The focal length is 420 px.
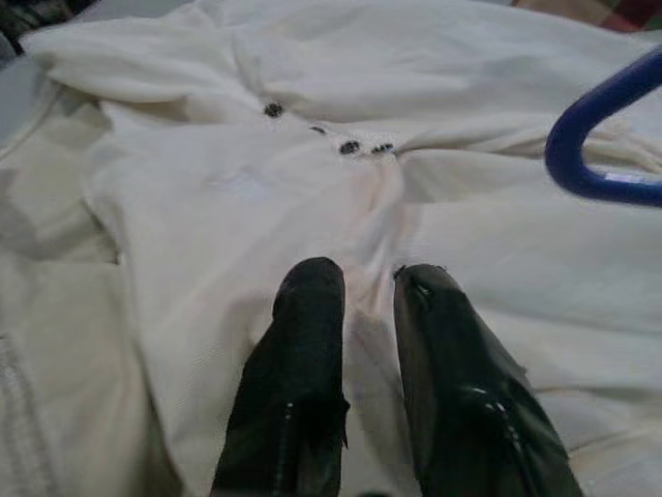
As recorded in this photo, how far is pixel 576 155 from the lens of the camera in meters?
0.092

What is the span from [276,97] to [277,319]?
0.664 ft

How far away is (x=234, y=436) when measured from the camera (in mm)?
61

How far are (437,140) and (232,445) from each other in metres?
0.182

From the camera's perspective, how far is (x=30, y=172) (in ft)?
0.998

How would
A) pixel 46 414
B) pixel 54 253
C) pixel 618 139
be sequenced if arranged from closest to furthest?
pixel 46 414 < pixel 618 139 < pixel 54 253

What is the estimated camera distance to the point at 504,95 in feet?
0.704

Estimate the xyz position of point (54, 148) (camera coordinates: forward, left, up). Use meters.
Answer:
(0.315, 0.211, 0.077)

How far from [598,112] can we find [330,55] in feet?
0.698

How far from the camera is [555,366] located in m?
0.134

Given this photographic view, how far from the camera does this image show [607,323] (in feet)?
0.470

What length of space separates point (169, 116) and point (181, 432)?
0.209 metres

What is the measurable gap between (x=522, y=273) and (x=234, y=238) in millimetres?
109

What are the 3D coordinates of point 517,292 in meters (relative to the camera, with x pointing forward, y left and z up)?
(0.148, -0.065, -0.015)

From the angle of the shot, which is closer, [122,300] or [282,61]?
[122,300]

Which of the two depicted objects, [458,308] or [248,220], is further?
[248,220]

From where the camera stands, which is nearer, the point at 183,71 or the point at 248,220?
the point at 248,220

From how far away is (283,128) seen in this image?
23.5 centimetres

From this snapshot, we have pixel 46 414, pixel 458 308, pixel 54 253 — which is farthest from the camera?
pixel 54 253

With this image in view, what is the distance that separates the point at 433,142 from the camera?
209 mm

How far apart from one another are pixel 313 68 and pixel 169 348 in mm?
197

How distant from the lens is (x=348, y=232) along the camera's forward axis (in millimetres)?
168

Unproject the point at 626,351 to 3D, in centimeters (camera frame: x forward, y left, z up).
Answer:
(13.8, -9.7, -3.3)
